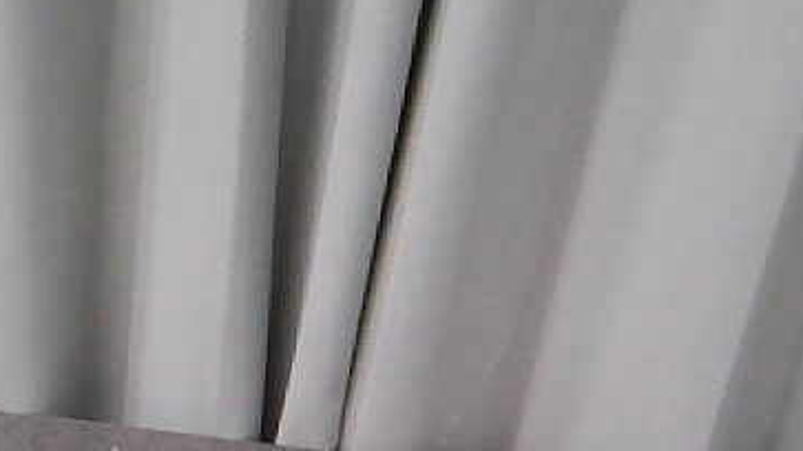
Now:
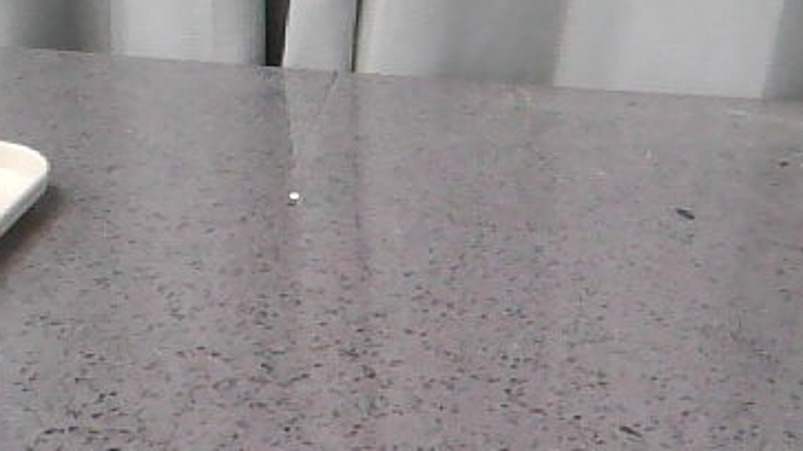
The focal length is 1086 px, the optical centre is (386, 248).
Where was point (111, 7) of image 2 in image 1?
[127, 374]
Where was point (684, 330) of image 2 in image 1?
out of view
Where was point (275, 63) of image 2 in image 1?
[269, 433]
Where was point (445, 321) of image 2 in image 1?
out of view
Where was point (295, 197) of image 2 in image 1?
out of view
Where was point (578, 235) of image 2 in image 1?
out of view
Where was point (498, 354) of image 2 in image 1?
out of view
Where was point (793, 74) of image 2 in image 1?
out of view
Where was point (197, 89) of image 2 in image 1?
out of view
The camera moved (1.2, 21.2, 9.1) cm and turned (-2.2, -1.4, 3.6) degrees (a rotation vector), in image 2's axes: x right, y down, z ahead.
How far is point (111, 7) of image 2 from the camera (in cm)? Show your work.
In image 1: (127, 374)
Lens distortion: small
With the camera's turn undone = (127, 374) rotated by (2.2, 1.4, -3.6) degrees = (163, 346)
Shift in y = 346 - 7 = 339 px
Pixels from centre = 346 - 248 = 98 px
Depth = (focal length · move down - pixels from centre · move ahead) / shift = (1086 · 21.2 - 98 · 9.1) / 339 = (23023.2 - 891.8) / 339 = 22131.4 / 339 = 65.3 cm
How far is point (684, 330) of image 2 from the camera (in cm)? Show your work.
In image 1: out of view, so can't triangulate
Estimated depth ≈ 36.1 cm
